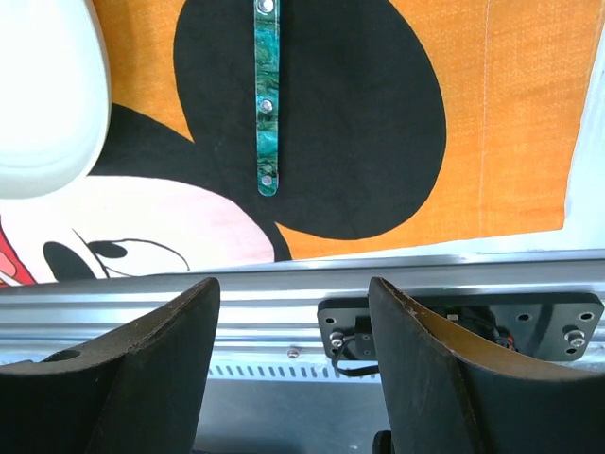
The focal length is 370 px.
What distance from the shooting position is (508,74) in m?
0.171

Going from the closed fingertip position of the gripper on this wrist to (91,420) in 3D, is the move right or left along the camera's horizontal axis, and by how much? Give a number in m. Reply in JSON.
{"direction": "left", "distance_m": 0.030}

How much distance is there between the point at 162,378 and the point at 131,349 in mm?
13

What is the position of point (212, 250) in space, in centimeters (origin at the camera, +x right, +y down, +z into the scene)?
(-6.5, 1.4, 26.8)

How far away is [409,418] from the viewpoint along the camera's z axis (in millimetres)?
95

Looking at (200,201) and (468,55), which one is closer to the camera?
(468,55)

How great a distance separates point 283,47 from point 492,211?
5.91 inches

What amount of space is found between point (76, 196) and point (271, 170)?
142 mm

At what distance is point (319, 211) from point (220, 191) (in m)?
0.063

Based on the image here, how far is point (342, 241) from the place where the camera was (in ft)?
0.814

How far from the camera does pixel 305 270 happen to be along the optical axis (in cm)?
28.1

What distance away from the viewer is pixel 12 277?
31.9 centimetres

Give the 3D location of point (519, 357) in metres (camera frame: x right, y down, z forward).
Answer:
(0.043, 0.026, 0.073)

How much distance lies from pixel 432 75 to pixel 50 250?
0.300 meters

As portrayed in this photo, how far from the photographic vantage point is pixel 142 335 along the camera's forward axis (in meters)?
0.086

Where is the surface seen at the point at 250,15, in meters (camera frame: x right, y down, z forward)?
(-0.024, -0.099, 0.169)

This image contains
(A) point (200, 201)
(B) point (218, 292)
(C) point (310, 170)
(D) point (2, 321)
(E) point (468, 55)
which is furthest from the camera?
(D) point (2, 321)

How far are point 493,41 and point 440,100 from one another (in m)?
0.033

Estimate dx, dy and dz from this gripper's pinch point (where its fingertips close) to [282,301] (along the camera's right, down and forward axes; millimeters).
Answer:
(-13, 37, 150)

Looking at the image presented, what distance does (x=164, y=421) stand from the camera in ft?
0.285

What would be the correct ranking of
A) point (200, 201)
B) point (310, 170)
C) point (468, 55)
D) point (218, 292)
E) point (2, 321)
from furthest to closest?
point (2, 321) > point (200, 201) > point (310, 170) > point (468, 55) > point (218, 292)

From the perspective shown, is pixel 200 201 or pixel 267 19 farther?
pixel 200 201

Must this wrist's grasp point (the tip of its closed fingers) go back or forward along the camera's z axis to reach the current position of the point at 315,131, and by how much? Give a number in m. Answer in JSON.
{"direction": "forward", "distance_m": 0.052}

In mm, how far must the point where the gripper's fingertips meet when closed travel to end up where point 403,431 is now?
67

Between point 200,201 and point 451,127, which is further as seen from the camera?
point 200,201

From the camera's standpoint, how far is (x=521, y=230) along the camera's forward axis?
224 millimetres

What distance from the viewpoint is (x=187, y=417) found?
0.346 feet
